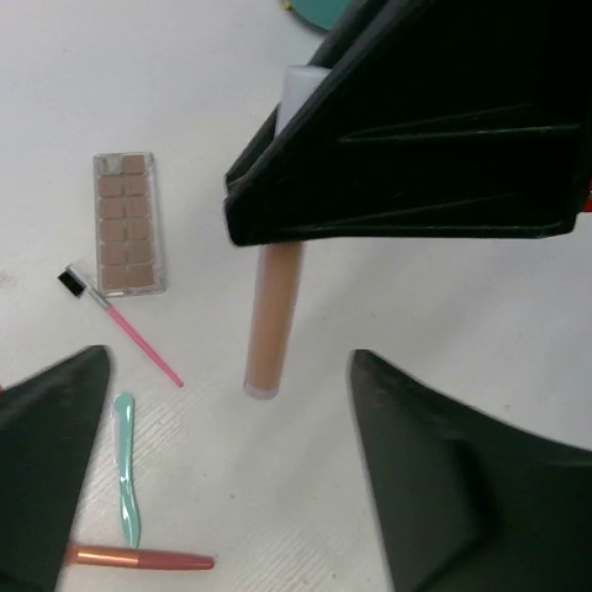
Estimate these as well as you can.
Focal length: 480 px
Q: On screen, is the red-orange stick @ (x=143, y=560) positioned down or up compared with the peach tube @ (x=273, y=308)?
A: down
Q: The peach tube @ (x=273, y=308) is the target. Which way does the pink brush @ (x=123, y=323) have to move in the image to reach it, right or left?
A: right
Q: Direction to move the red-orange stick @ (x=143, y=560) so it's aligned with the gripper (right/left, image frame)?
A: right
Q: The red-orange stick @ (x=143, y=560) stays put; to reach it, must the peach tube @ (x=273, y=308) move farther from the camera or closer to it?
A: farther
Q: Which vertical direction in the frame gets the red-orange stick @ (x=143, y=560) over to the pink brush @ (x=123, y=323)?
A: up
Q: Against the peach tube @ (x=273, y=308) as a reference, what is the depth of the pink brush @ (x=123, y=323) relative to the camera? Answer farther or closer.
A: farther
